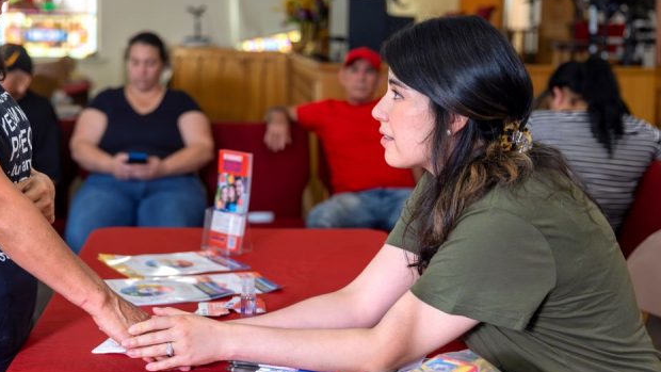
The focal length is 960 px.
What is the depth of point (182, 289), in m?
2.051
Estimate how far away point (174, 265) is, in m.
2.289
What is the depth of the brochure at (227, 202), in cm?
248.8
